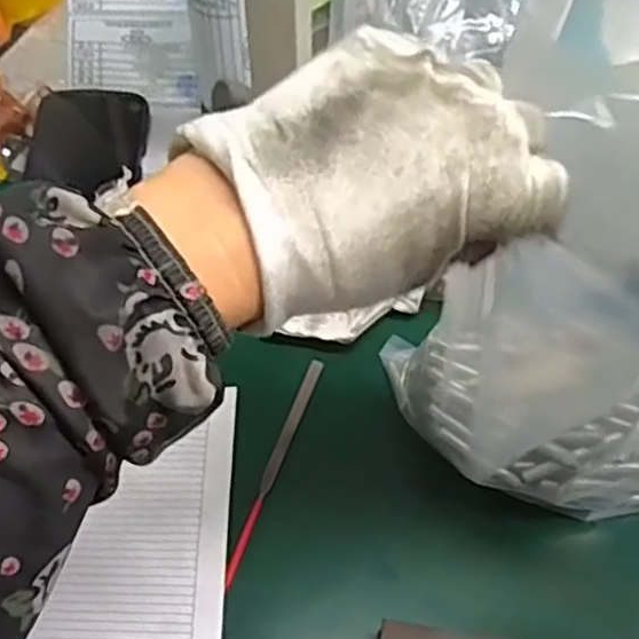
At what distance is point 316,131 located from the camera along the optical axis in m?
0.237

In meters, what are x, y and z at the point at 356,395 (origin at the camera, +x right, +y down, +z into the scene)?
(0.022, 0.047, 0.453)

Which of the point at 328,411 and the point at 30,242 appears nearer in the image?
the point at 30,242

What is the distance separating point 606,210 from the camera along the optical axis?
1.292ft

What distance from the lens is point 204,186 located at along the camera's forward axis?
22.9 cm

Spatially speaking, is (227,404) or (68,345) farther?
(227,404)

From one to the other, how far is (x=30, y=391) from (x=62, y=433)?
0.014 m

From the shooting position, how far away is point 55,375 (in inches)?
7.85

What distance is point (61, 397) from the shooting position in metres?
0.200

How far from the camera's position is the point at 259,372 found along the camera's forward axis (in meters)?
0.451

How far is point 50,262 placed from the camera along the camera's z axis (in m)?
0.200

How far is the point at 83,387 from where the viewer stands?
0.202m

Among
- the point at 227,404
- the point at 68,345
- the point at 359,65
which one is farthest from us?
the point at 227,404

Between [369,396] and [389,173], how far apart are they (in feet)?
0.778

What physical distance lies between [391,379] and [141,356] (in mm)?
266

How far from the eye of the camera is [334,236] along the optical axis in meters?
0.228

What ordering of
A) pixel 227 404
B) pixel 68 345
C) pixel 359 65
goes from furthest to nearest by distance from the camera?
pixel 227 404, pixel 359 65, pixel 68 345

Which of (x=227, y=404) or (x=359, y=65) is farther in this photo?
(x=227, y=404)

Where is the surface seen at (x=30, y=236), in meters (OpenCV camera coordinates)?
(-0.074, -0.020, 0.202)

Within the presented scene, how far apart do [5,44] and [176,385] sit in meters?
0.589

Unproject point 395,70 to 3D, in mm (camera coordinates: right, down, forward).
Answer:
(22, -71, 252)

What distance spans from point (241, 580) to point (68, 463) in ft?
0.617

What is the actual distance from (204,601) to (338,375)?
0.531 ft
